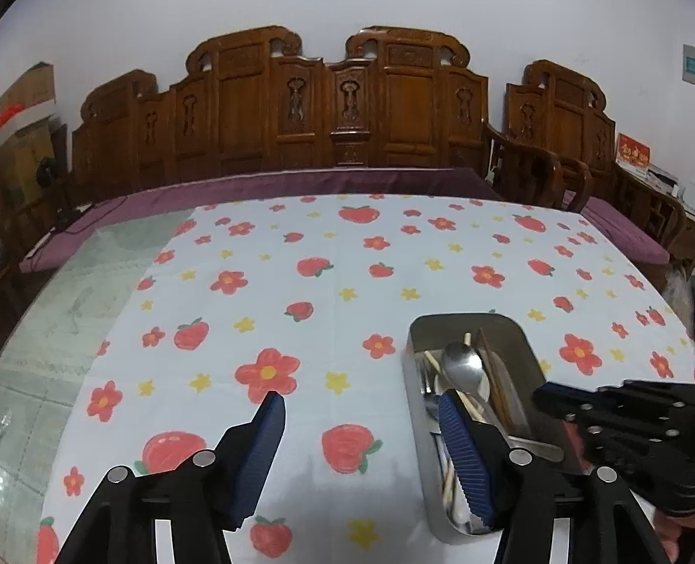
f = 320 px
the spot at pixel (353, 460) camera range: 23.8 centimetres
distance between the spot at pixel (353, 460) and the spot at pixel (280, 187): 100.7 centimetres
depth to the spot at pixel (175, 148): 120.5 centimetres
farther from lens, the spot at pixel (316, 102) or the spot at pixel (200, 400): the spot at pixel (316, 102)
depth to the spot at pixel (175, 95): 110.4 centimetres
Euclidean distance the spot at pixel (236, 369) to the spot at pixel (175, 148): 132.9 centimetres
